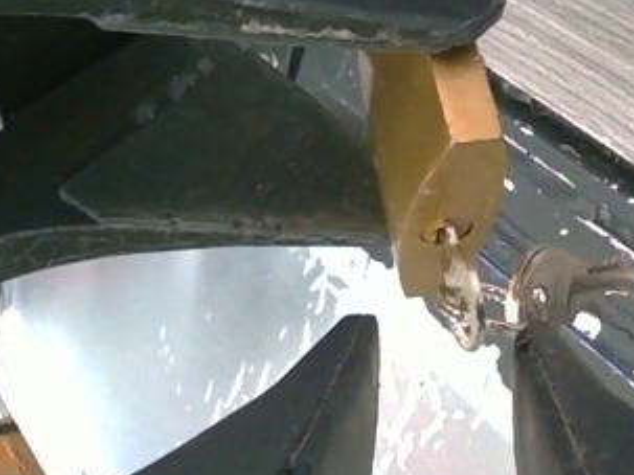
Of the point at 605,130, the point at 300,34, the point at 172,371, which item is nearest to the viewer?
the point at 300,34

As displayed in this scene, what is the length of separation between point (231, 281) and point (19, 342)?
43.2 centimetres

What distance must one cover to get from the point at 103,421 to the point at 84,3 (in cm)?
67.9

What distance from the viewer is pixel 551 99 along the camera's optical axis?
0.335m

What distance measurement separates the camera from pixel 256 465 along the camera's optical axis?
0.281 feet

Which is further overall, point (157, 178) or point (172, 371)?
point (172, 371)

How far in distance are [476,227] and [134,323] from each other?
0.554m

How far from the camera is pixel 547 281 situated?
0.511 ft

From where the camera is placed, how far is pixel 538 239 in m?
0.352

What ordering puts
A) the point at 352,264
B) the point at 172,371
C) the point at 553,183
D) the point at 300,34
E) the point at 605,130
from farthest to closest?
the point at 172,371 → the point at 352,264 → the point at 553,183 → the point at 605,130 → the point at 300,34

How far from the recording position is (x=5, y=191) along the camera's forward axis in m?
0.187

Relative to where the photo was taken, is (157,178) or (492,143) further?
(157,178)

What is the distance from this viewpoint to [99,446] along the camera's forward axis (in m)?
0.794

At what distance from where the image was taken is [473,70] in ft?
0.458

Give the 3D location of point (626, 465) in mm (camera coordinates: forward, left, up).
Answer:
(80, -29, -21)

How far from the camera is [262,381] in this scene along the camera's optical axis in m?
0.547

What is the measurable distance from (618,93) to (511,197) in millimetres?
68

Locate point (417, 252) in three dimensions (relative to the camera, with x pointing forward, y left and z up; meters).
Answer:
(0.165, -0.019, -0.003)

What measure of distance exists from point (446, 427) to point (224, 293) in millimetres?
198

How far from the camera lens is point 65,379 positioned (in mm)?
828

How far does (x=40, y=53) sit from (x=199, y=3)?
71mm

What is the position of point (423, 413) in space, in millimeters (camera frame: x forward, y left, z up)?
(425, -51, -83)

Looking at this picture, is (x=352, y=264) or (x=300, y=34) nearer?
(x=300, y=34)
